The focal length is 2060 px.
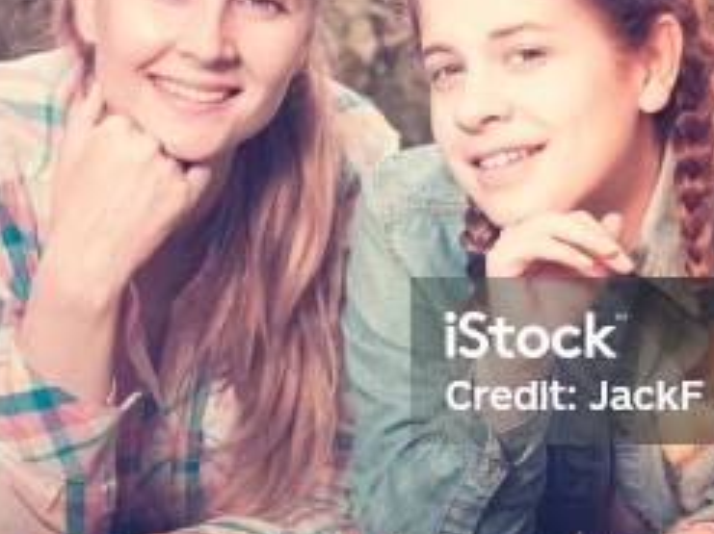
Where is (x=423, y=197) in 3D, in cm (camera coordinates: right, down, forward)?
(9, -9, 280)

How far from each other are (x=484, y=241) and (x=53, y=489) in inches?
25.6

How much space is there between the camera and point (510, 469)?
2.62 meters

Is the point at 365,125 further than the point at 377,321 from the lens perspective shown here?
Yes

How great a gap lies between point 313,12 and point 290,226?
305 millimetres

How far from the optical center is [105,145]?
2.63 meters

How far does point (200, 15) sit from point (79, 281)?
391 mm

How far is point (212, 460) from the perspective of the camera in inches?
116

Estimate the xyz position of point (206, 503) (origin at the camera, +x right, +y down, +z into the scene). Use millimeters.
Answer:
(-215, 339, 2952)

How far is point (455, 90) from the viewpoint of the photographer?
104 inches

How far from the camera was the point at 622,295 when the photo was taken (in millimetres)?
2670

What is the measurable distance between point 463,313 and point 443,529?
0.92ft

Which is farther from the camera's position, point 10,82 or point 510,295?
point 10,82

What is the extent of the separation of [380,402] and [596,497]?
35cm

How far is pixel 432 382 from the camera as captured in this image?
2.66 metres

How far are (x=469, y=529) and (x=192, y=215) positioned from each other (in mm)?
603

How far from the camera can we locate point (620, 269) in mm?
2444

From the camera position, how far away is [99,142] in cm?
263

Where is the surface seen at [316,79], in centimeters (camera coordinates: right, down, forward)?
(-6, -27, 293)

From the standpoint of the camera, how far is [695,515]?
2.73 meters
